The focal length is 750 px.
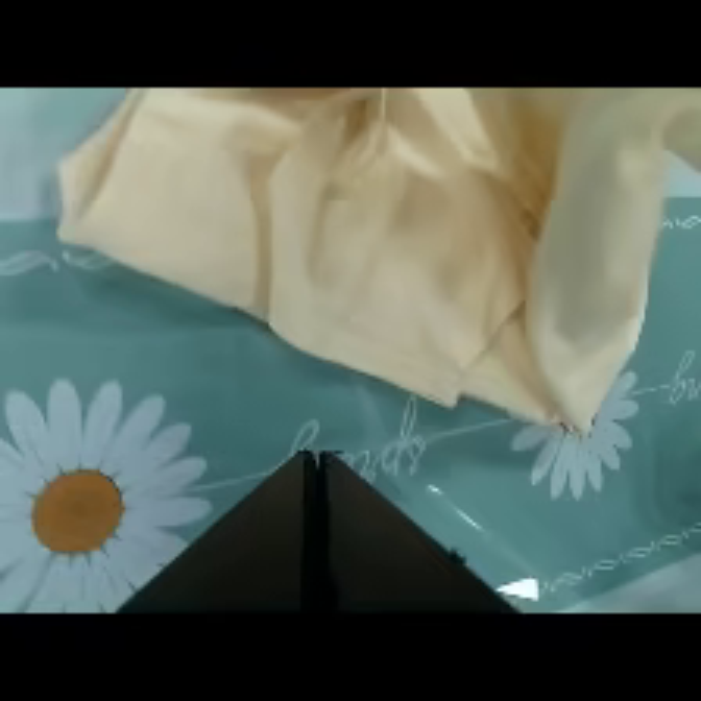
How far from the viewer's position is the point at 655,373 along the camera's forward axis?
1.725 ft

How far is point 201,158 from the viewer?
13.88 inches

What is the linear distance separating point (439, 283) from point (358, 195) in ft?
0.21

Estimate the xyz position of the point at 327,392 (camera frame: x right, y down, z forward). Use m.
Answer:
(0.000, 0.016, 0.388)

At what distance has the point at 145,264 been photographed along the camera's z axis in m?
0.34

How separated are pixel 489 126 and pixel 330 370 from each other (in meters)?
0.16

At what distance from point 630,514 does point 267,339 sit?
11.89 inches

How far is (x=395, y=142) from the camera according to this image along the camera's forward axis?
0.40 meters

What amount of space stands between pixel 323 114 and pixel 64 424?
0.20 metres

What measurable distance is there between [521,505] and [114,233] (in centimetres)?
28.8

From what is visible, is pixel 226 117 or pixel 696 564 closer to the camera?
pixel 226 117

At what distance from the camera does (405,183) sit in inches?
15.71

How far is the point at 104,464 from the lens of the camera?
32.9 centimetres

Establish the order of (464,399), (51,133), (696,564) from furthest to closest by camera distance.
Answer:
(696,564) → (464,399) → (51,133)

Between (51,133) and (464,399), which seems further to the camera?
(464,399)

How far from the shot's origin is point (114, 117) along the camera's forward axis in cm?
33.1

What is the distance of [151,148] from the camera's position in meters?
0.34

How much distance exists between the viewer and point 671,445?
1.764ft

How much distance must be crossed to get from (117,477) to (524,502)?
0.25m

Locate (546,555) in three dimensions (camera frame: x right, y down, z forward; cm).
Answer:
(13.8, 12.2, 47.3)

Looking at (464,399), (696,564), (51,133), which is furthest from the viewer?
(696,564)

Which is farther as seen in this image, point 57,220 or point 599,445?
point 599,445

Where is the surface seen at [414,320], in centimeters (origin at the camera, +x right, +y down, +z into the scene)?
(4.7, -2.2, 40.1)
